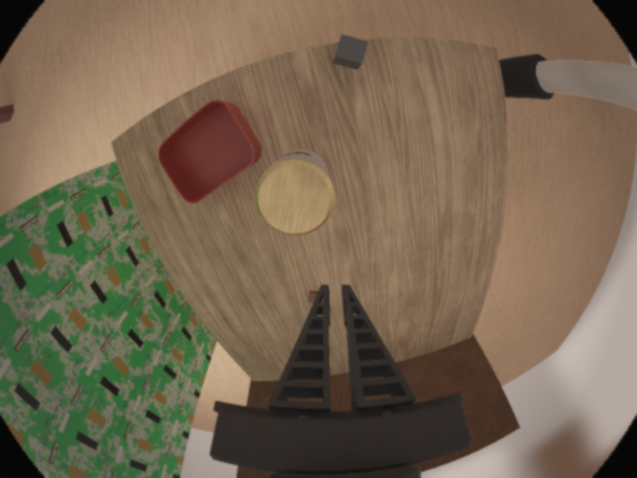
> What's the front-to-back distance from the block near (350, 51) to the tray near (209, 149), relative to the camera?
In this image, the tray near (209, 149) is behind the block near (350, 51) by roughly 7.7 centimetres.
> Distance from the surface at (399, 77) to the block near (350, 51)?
From the block near (350, 51) to the surface at (399, 77) it is 8.2 centimetres.
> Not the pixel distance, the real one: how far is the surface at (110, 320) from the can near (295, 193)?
Measured in 3D, the distance from the surface at (110, 320) to the can near (295, 193) is 53.7 centimetres.
